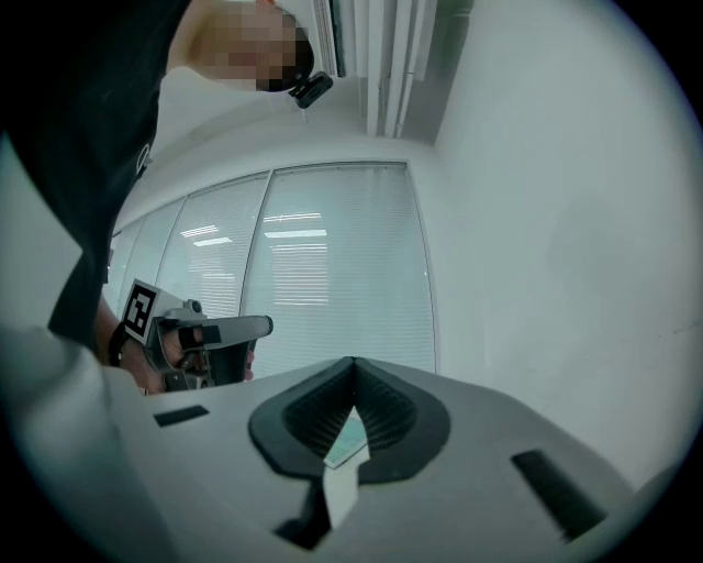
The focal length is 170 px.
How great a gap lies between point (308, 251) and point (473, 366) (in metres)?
1.129

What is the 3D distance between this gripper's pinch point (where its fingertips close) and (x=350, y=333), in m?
0.747

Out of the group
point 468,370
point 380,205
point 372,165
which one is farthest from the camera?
point 372,165

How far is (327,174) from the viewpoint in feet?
3.794

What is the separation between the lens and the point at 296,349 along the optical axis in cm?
81.1

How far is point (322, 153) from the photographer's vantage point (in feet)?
3.913

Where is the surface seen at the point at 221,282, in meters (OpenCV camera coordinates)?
(-0.880, 0.027, 0.936)

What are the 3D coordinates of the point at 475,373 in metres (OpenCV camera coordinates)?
(0.635, 0.496, 0.675)

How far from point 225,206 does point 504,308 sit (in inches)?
79.09

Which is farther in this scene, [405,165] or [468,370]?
[405,165]

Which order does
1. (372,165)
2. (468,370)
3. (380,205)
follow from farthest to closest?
(372,165)
(380,205)
(468,370)

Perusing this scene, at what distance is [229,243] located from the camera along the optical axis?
3.349ft

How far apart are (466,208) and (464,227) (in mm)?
118

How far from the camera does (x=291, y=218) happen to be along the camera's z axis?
3.451 ft

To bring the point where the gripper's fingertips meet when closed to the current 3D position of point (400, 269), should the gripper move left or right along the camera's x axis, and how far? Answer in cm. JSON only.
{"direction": "right", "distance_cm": 26.9}

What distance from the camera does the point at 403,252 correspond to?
3.023 ft

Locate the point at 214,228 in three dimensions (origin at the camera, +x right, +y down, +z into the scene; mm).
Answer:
(-1116, -402, 1078)

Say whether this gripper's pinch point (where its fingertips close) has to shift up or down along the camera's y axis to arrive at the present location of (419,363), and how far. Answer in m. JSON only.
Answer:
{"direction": "down", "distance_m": 0.376}

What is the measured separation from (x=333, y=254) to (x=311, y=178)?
27.64 inches

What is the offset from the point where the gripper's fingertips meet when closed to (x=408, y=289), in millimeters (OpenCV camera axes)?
(301, 10, 752)

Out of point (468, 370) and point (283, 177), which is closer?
point (468, 370)

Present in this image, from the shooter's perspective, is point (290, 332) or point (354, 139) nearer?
point (290, 332)

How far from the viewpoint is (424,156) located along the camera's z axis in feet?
3.707

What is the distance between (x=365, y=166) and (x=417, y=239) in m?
0.740

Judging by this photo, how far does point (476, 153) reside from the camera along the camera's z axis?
0.669 meters

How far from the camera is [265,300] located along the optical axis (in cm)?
90.0

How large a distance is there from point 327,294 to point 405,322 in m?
0.437
